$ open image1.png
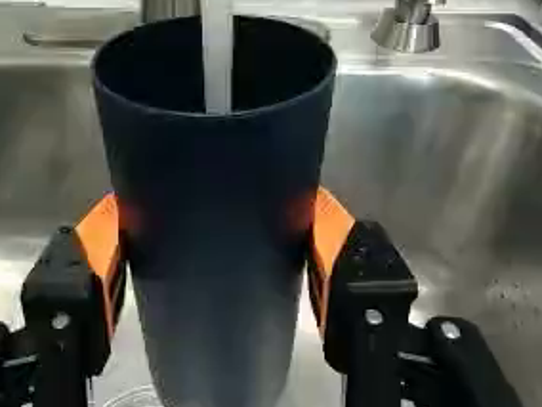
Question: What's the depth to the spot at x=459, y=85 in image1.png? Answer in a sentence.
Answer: The spot at x=459, y=85 in image1.png has a depth from the camera of 336 mm.

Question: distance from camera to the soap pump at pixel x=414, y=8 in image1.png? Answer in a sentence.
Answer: Measured from the camera, the soap pump at pixel x=414, y=8 in image1.png is 351 mm away.

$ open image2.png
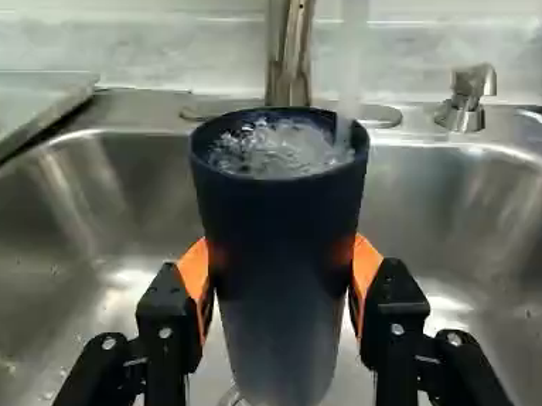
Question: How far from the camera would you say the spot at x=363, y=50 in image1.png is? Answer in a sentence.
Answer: The estimated depth of the spot at x=363, y=50 in image1.png from the camera is 357 mm.

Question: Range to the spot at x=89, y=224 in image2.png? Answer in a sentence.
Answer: Along the camera's viewing axis, the spot at x=89, y=224 in image2.png is 422 mm out.

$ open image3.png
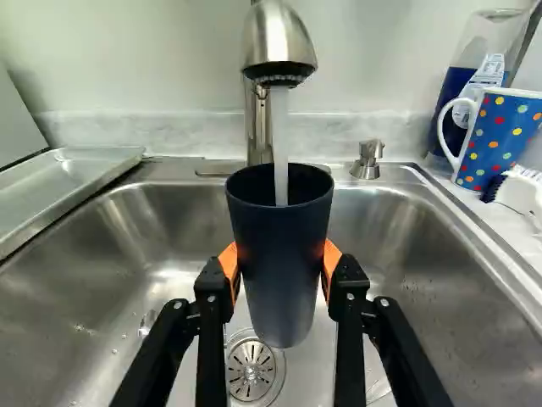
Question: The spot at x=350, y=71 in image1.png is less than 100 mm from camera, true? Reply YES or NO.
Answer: NO

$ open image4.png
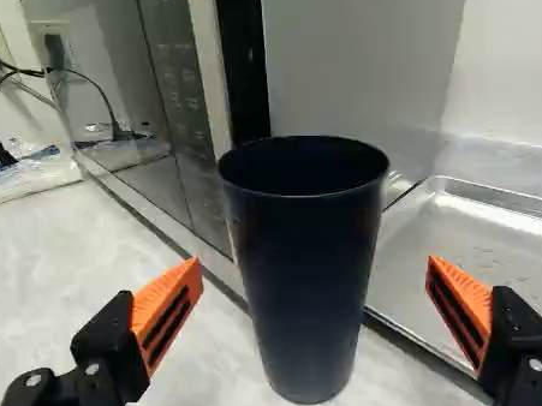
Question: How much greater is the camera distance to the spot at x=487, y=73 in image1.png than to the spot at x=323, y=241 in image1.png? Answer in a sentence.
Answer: The offset in depth of the spot at x=487, y=73 in image1.png relative to the spot at x=323, y=241 in image1.png is 181 mm.

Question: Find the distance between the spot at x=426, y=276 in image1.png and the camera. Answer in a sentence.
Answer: The depth of the spot at x=426, y=276 in image1.png is 427 mm.

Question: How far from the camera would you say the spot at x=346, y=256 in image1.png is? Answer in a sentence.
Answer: The distance from the camera to the spot at x=346, y=256 in image1.png is 141 mm.

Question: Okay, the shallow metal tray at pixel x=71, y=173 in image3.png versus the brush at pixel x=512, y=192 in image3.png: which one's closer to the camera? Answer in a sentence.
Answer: The nearer to the camera, of the shallow metal tray at pixel x=71, y=173 in image3.png and the brush at pixel x=512, y=192 in image3.png, is the brush.

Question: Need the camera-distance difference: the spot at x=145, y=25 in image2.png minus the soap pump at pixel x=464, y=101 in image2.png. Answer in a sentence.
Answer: With the soap pump at pixel x=464, y=101 in image2.png set to zero depth, the spot at x=145, y=25 in image2.png sits at 83 mm.

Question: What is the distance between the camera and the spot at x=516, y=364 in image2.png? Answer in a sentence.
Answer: The scene depth at the spot at x=516, y=364 in image2.png is 336 mm.

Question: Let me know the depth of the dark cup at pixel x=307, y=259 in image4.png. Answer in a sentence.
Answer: The scene depth at the dark cup at pixel x=307, y=259 in image4.png is 126 mm.

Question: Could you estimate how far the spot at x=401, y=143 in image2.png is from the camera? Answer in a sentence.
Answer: The camera is separated from the spot at x=401, y=143 in image2.png by 342 mm.

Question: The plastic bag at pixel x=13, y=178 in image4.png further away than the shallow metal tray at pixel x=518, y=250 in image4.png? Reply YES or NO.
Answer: YES

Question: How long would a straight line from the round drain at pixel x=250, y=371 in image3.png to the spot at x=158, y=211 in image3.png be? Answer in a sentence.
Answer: The spot at x=158, y=211 in image3.png lies at a distance from the round drain at pixel x=250, y=371 in image3.png of about 319 mm.

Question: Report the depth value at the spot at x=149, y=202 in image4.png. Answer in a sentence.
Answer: The spot at x=149, y=202 in image4.png is at a depth of 352 mm.

